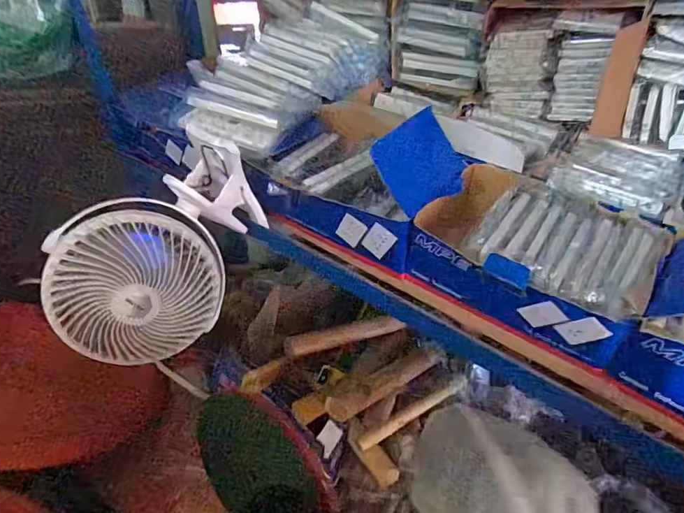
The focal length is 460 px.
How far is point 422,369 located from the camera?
0.896 metres

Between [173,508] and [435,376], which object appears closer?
[435,376]

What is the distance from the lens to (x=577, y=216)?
477 mm

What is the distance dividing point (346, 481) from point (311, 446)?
8.5cm

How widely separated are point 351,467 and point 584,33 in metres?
0.727

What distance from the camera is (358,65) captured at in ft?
2.299

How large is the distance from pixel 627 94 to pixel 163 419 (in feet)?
3.559

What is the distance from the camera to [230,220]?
56.8 cm

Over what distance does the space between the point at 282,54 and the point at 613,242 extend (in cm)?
51.1

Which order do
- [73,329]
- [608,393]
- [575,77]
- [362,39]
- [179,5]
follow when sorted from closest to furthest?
[608,393]
[73,329]
[575,77]
[362,39]
[179,5]

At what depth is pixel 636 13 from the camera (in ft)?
1.657

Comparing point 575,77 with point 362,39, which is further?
point 362,39

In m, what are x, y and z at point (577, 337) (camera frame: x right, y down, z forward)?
(0.207, 0.072, 0.402)

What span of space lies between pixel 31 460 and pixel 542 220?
1009 millimetres

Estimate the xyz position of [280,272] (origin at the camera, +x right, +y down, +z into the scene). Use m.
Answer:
(-0.128, 0.034, 0.956)

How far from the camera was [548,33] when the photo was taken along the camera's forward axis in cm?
55.1

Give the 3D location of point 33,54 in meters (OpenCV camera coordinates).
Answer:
(-0.354, -0.232, 0.528)

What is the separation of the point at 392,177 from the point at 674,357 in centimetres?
28.5

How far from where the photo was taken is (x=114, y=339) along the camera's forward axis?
492 millimetres

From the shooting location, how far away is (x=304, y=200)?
519 millimetres

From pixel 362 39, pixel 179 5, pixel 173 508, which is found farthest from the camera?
pixel 173 508

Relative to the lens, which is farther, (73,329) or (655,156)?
(655,156)

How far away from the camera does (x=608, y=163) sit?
1.851 feet
